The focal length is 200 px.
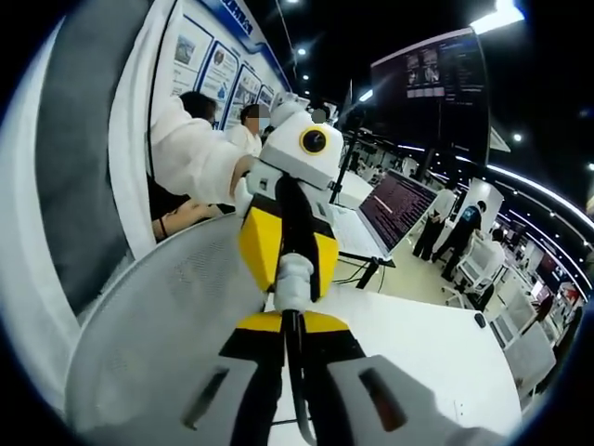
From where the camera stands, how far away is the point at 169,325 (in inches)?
7.62

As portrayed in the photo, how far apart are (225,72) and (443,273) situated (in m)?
4.525

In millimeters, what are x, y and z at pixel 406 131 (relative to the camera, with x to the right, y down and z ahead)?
(374, -317, 540)

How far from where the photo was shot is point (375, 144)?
4594 millimetres

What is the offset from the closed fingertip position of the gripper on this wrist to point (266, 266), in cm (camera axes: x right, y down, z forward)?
(-1.9, -4.0, -2.7)

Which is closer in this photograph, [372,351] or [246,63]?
[372,351]

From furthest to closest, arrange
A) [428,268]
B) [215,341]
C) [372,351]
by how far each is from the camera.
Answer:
[428,268] → [372,351] → [215,341]

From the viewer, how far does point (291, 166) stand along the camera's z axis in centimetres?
18.8

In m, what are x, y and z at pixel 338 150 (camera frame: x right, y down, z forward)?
(0.041, -0.073, 0.182)

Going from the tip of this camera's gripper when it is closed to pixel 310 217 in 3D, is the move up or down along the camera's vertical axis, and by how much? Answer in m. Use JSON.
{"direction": "up", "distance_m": 0.067}

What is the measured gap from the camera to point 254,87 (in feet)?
8.607

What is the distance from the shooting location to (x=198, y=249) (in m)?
0.262

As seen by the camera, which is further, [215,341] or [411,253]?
[411,253]

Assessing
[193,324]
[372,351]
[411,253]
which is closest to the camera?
[193,324]

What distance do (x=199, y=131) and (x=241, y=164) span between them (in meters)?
0.105

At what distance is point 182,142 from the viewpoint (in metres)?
0.244

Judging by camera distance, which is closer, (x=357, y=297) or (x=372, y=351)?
(x=372, y=351)

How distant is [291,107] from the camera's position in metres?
0.181

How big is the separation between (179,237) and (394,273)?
2685mm

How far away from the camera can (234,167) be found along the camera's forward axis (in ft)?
0.805

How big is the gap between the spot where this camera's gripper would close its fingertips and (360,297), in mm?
524

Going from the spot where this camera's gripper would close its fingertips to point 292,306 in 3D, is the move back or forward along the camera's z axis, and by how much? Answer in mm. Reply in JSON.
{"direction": "back", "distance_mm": 32}

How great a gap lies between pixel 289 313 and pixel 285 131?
15.6cm

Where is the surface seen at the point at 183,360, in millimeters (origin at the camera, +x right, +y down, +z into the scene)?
(-167, 200, 201)

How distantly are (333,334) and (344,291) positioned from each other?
1.798 feet

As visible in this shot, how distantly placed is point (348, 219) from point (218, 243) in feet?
1.737

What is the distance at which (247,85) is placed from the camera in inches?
92.67
